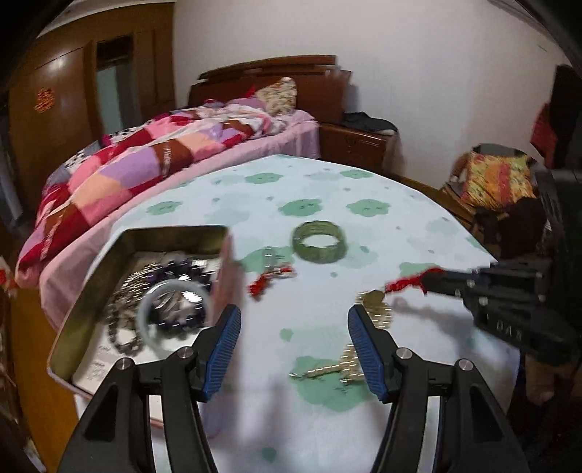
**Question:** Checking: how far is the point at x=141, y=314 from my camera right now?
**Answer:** ~5.9 inches

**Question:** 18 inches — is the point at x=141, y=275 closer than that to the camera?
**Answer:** yes

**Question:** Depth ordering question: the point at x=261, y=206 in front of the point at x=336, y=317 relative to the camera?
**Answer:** no

